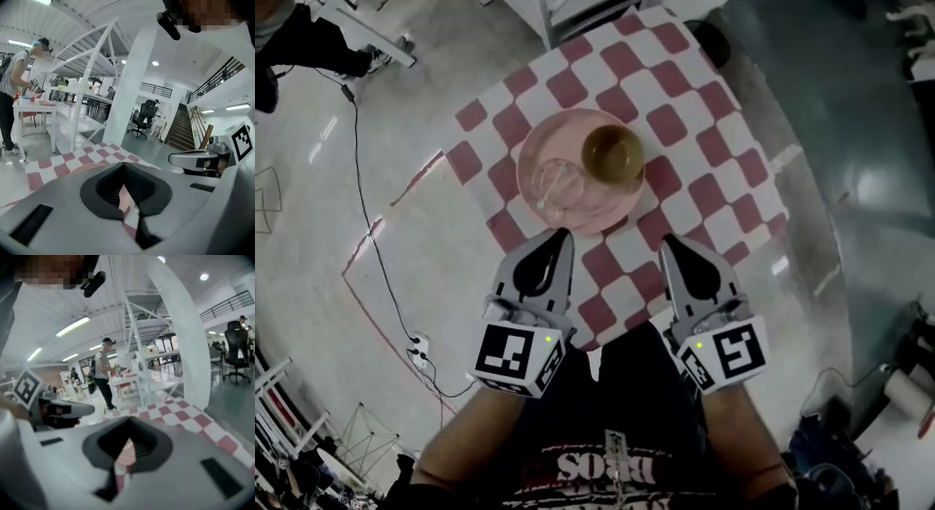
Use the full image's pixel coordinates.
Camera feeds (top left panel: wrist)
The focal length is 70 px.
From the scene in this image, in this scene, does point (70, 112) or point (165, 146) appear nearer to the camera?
point (70, 112)

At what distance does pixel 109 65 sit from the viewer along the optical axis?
29.87 inches

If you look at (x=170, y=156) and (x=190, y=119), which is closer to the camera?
(x=170, y=156)

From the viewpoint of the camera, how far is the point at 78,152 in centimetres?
38.5

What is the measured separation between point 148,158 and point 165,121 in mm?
1968

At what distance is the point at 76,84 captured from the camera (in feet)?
2.151

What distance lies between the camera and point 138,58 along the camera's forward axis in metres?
0.769

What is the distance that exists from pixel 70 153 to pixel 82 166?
14.6cm

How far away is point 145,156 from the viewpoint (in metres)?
1.480

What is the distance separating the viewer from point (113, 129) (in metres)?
0.974

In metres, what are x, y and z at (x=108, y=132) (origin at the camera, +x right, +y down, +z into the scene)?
(-0.261, 0.065, 1.003)

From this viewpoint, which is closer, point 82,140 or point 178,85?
point 82,140

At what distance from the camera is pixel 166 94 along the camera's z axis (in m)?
5.459

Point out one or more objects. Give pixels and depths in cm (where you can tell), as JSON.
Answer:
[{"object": "office chair", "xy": [142, 117], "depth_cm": 215.0}, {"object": "white metal-frame table", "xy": [53, 108], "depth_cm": 70.7}, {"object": "person", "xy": [11, 94]}, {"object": "white column", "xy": [133, 84], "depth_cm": 87.2}]

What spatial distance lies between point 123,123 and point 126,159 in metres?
0.594

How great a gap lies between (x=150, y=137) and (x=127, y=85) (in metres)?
2.310

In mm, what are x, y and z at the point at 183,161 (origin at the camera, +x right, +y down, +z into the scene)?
(116, 69, 128)

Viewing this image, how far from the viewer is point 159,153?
1765 millimetres
